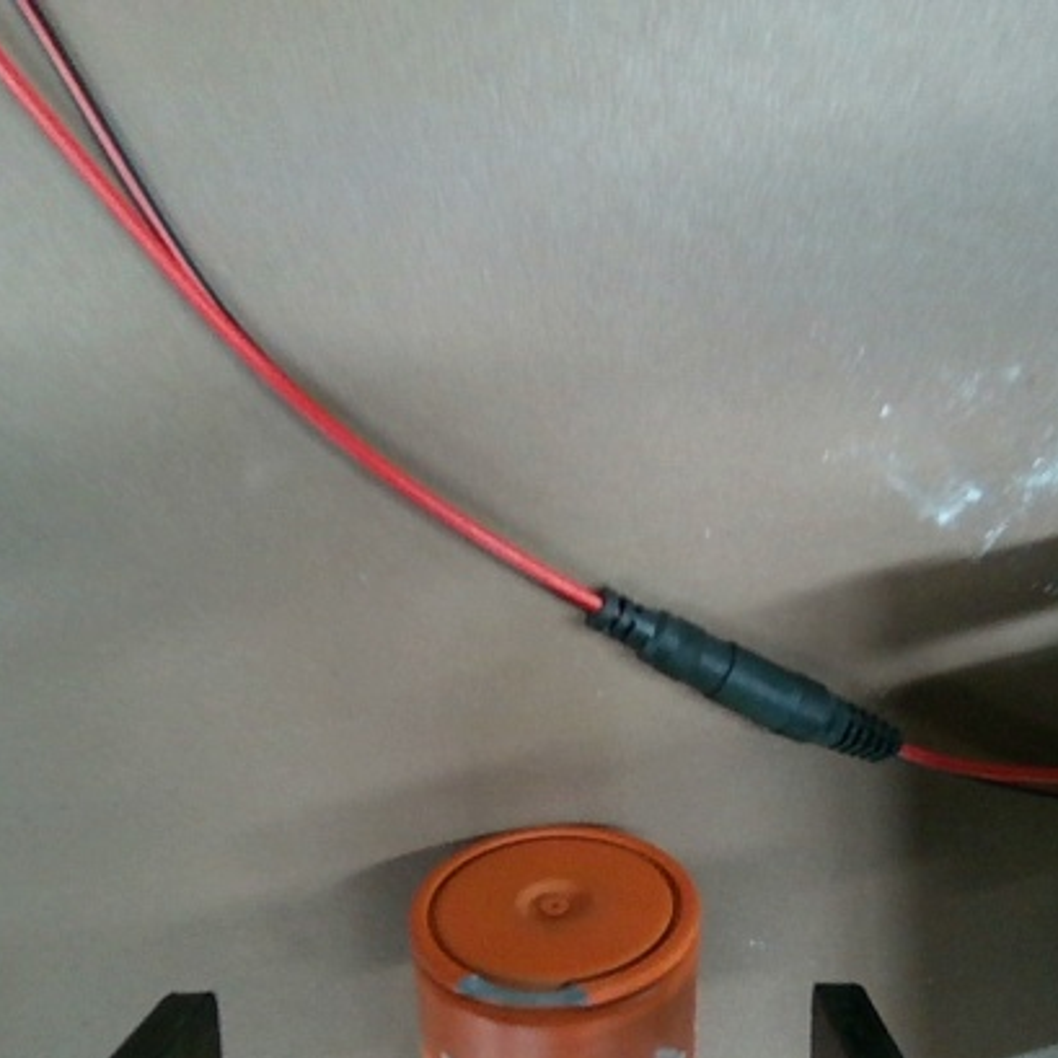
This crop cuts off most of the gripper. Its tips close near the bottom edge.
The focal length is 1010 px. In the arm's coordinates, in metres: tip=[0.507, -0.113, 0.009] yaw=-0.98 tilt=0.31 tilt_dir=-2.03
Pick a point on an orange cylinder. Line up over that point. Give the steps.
Orange cylinder: pixel (552, 932)
Spot straight below the gripper: (522, 1011)
Error right in the picture ≈ 0.005 m
Error up in the picture ≈ 0.020 m
Picture right, in the arm's axes = (cos(yaw), sin(yaw)) = (cos(-0.98), sin(-0.98)) = (0.557, -0.830)
Picture up, in the arm's axes = (-sin(yaw), cos(yaw)) = (0.830, 0.557)
Move = error right × picture right + error up × picture up = 0.005 × (0.557, -0.830) + 0.020 × (0.830, 0.557) = (0.019, 0.007) m
Goal = tip + move = (0.507, -0.113) + (0.019, 0.007) = (0.526, -0.106) m
Distance to move = √(0.019² + 0.007²) = 0.02025 m
Lined up before moving (within 0.02 m)? 0.02025 ≥ 0.02, so no
